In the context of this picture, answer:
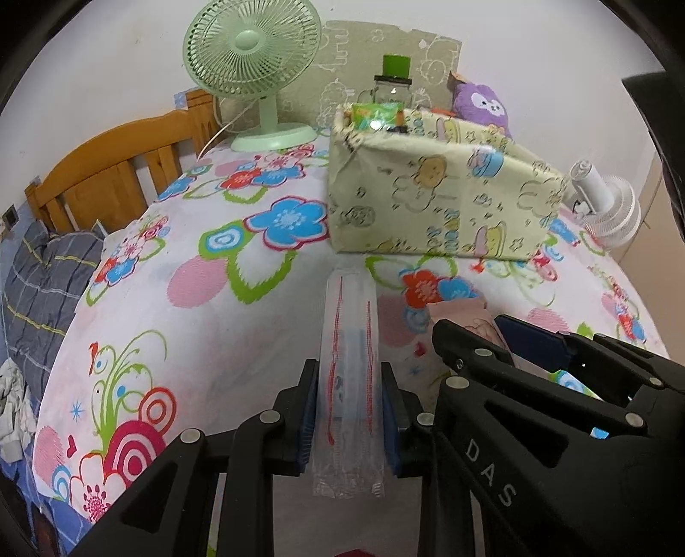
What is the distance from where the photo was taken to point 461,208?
0.169 metres

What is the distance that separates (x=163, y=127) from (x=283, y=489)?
28.48 inches

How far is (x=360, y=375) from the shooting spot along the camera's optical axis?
0.101m

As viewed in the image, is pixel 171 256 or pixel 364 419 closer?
pixel 364 419

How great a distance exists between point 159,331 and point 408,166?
7.88 inches

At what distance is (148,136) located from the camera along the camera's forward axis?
1.392 ft

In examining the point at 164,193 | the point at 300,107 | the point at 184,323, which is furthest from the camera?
the point at 300,107

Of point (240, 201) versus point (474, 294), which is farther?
point (240, 201)

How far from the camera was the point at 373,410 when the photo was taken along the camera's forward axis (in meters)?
0.093

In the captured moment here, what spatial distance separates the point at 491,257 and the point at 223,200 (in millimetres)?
290

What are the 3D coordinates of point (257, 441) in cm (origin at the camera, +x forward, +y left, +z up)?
(6.5, 2.5, -4.1)

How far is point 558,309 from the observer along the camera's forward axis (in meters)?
0.178

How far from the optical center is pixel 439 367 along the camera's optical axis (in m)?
0.145

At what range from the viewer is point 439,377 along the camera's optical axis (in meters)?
0.141

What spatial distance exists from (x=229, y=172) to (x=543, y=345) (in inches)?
16.24

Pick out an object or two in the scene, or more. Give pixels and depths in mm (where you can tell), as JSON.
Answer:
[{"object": "wooden headboard", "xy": [111, 171]}, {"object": "green desk fan", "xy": [251, 64]}, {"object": "pink pack", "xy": [460, 315], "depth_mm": 139}, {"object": "green lid", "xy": [396, 67]}]

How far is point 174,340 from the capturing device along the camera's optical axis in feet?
0.490

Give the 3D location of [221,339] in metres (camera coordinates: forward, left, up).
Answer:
(0.153, 0.078, -0.025)
